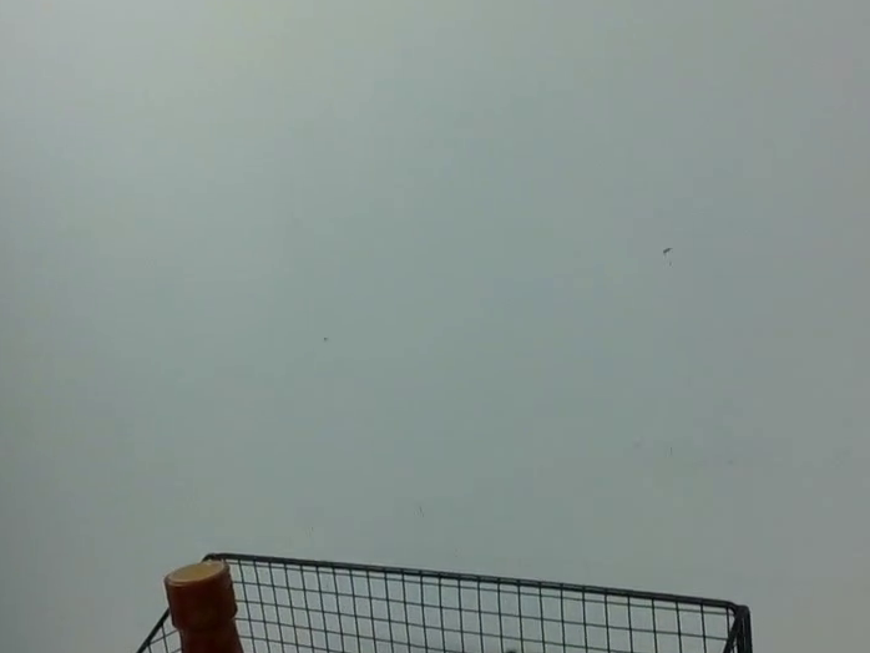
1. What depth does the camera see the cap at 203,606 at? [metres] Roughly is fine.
0.55
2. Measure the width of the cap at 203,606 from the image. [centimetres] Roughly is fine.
3
